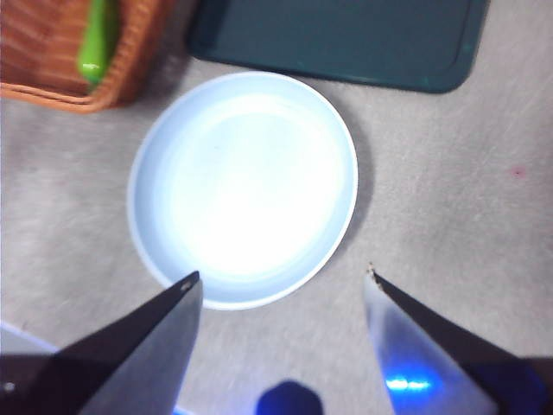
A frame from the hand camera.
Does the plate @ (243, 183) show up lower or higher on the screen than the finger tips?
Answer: Higher
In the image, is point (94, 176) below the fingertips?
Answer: No
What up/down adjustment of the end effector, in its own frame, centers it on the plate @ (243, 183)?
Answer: Down 0.033 metres
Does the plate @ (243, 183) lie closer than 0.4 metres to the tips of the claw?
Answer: Yes
